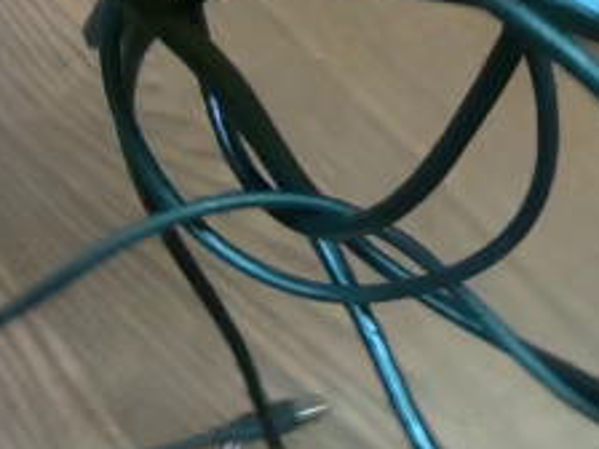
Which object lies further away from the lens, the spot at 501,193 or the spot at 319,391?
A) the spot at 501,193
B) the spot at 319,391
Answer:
A
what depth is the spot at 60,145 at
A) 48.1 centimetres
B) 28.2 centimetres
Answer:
A
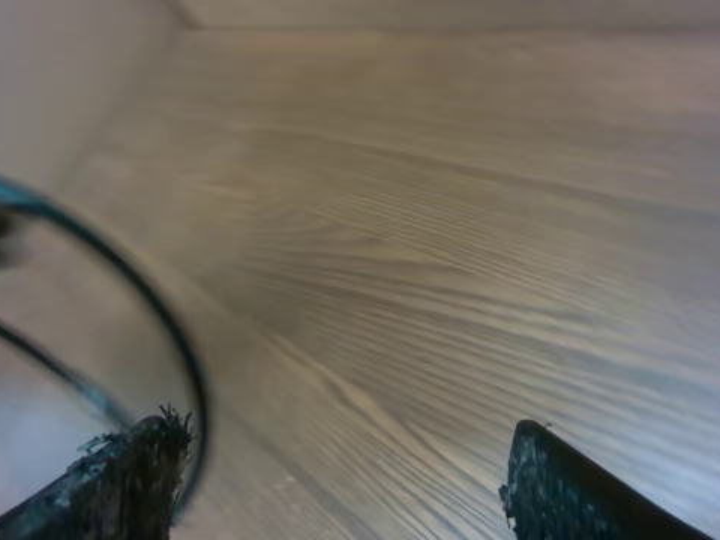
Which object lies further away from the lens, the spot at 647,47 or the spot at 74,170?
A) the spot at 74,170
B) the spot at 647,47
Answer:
A
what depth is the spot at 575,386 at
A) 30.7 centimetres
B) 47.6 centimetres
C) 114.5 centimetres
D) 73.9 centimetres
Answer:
A
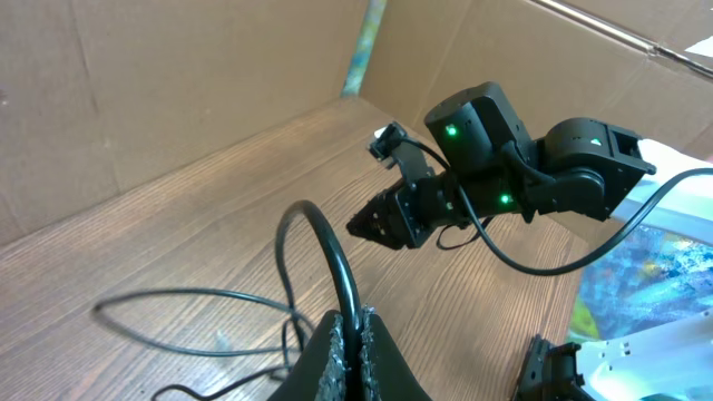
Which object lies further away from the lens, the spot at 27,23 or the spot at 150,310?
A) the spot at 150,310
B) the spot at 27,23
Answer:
A
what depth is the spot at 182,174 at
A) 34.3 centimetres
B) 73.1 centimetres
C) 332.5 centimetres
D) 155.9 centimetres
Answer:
B
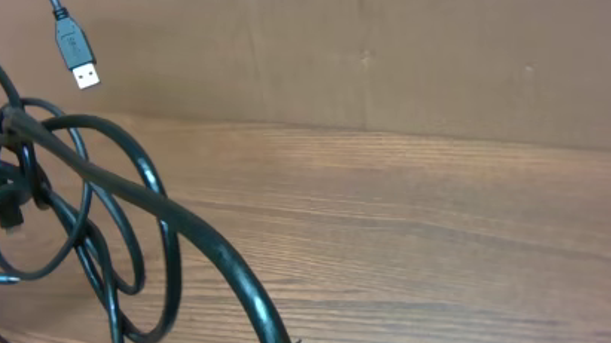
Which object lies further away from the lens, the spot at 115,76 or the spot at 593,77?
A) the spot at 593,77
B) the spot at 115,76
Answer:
B
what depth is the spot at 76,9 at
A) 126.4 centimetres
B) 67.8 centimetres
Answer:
B
